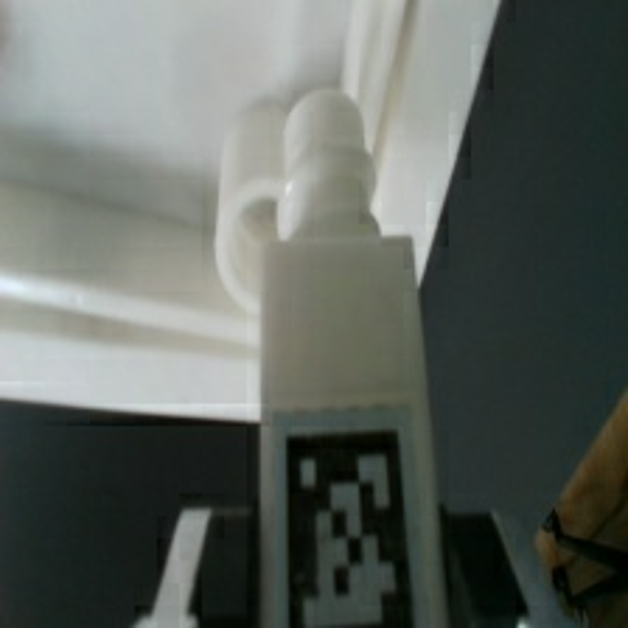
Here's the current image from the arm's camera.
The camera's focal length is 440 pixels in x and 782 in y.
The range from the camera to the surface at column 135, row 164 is 6 inches.
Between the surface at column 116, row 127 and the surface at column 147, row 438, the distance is 4 inches.
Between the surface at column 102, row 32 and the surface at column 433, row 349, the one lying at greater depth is the surface at column 433, row 349.
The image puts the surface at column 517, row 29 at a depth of 6 inches.
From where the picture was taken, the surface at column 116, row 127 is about 6 inches away.
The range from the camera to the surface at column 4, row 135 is 6 inches.
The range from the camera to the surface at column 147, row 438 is 9 inches.
